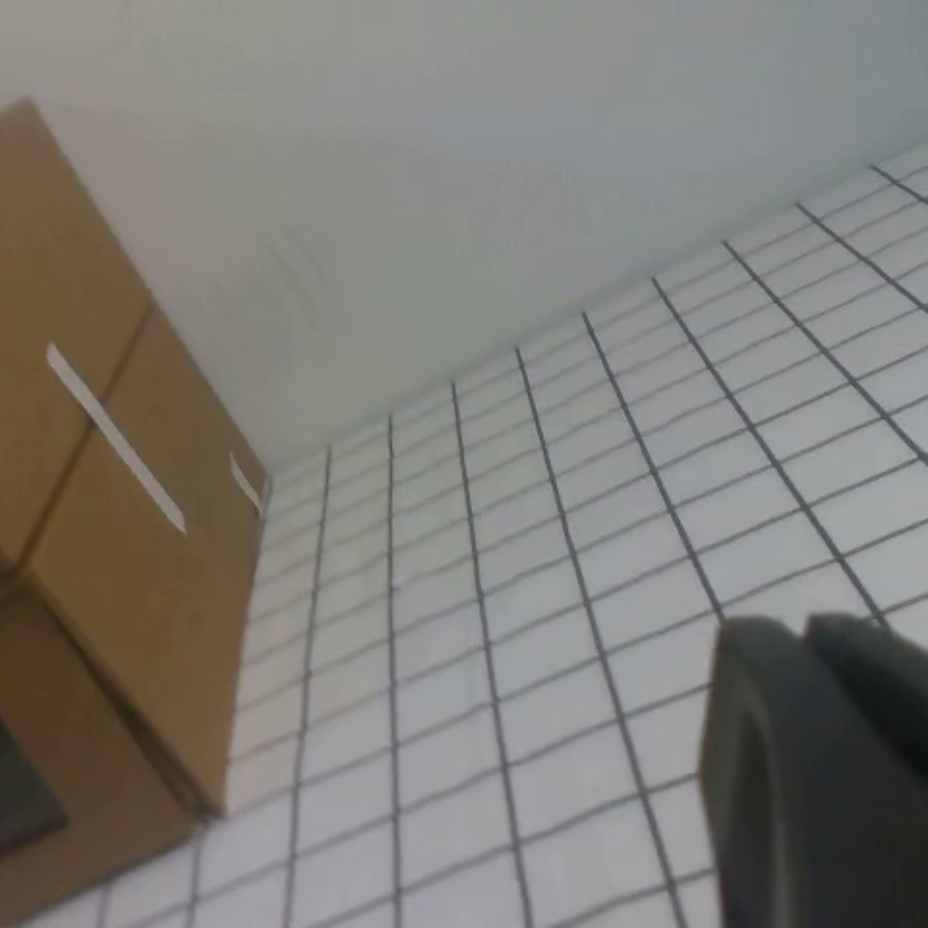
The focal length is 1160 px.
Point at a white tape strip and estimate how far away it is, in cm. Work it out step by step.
Location: (120, 447)
Endpoints: (49, 351), (186, 530)
Size in the image = √((186 − 49)² + (530 − 351)²) = 225 px
Physical size ≈ 12.1 cm
Depth = focal length × physical size / size in the image = 1160 × 12.1 / 225 = 62.4 cm
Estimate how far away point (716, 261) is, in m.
0.728
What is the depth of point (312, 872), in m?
0.452
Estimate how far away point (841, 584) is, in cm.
42.7
